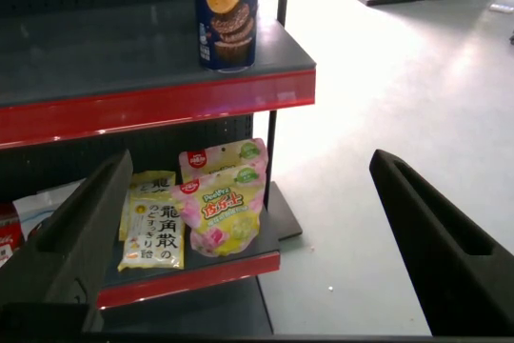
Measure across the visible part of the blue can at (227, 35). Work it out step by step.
True size ≈ 6.3 cm
Edges: (198, 35), (255, 35)
Size in the image = 255 − 198 = 57 px
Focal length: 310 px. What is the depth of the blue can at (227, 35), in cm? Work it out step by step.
Depth = focal length × true size / size in the image = 310 × 6.3 / 57 = 34.3 cm
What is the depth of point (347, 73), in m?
2.283
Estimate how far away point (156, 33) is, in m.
0.447
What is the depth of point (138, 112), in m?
0.343
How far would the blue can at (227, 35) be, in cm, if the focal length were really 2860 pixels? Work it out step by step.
Depth = focal length × true size / size in the image = 2860 × 6.3 / 57 = 316.1 cm
